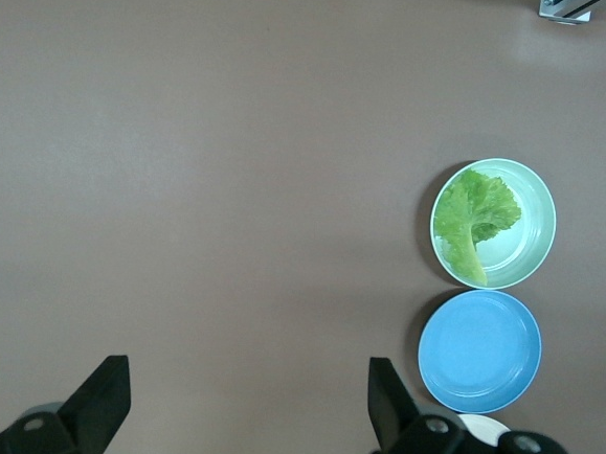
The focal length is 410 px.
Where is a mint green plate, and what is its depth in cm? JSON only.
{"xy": [512, 256], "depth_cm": 63.1}
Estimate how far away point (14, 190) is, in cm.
58.0
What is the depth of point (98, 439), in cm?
12.7
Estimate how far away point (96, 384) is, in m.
0.128
